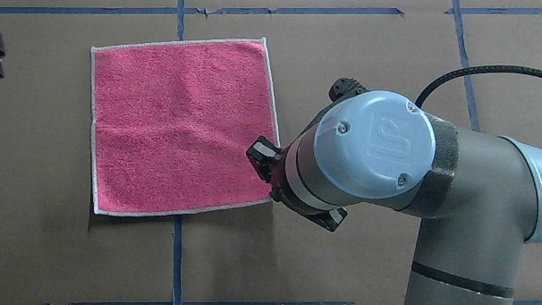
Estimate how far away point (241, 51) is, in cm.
87.5
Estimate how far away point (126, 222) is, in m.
0.791
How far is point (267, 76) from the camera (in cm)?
85.7
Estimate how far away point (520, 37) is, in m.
0.889
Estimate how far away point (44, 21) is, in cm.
89.0
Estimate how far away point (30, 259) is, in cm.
77.4
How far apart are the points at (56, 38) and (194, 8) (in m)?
0.200
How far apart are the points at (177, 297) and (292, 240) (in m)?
0.160
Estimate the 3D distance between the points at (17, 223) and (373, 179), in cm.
50.8
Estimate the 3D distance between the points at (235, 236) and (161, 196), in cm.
10.6
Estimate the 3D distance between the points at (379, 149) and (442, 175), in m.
0.060
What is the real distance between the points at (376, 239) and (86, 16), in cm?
49.4
